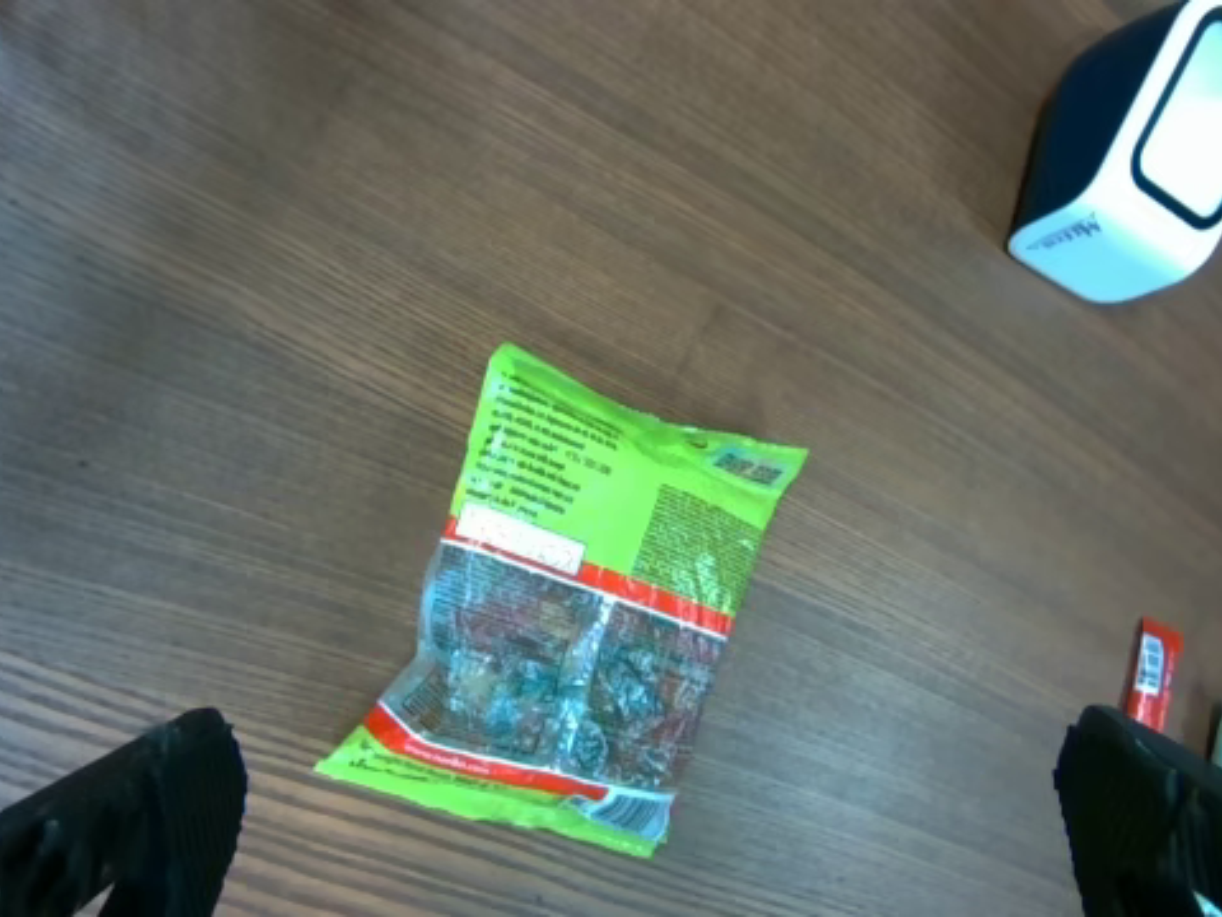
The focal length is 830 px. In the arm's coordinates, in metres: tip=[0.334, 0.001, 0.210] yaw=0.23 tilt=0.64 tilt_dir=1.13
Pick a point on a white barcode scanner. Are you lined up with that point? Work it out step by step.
White barcode scanner: at (1172, 100)
Where the gripper would land if it went straight down: (394, 569)
Offset right in the image: about 0.326 m
Offset up in the image: about 0.206 m
Image right, in the arm's axes = (cos(yaw), sin(yaw)) = (cos(0.23), sin(0.23)) = (0.974, 0.228)
Image up, in the arm's axes = (-sin(yaw), cos(yaw)) = (-0.228, 0.974)
Move = offset right * image right + offset up * image up = 0.326 * (0.974, 0.228) + 0.206 * (-0.228, 0.974) = (0.271, 0.275) m
Target = tip + move = (0.334, 0.001) + (0.271, 0.275) = (0.605, 0.276) m
Length of the move = sqrt(0.271^2 + 0.275^2) = 0.386 m
Lined up (within 0.02 m)? 0.386 >= 0.02, so no
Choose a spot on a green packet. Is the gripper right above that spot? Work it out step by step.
Green packet: at (528, 729)
Where the gripper would land if it went straight down: (394, 569)
Offset right in the image: about 0.043 m
Offset up in the image: about -0.055 m
Image right, in the arm's axes = (cos(yaw), sin(yaw)) = (cos(0.23), sin(0.23)) = (0.974, 0.228)
Image up, in the arm's axes = (-sin(yaw), cos(yaw)) = (-0.228, 0.974)
Move = offset right * image right + offset up * image up = 0.043 * (0.974, 0.228) + (-0.055) * (-0.228, 0.974) = (0.054, -0.044) m
Target = tip + move = (0.334, 0.001) + (0.054, -0.044) = (0.388, -0.043) m
Length of the move = sqrt(0.054^2 + (-0.044)^2) = 0.070 m
Lined up (within 0.02 m)? 0.070 >= 0.02, so no
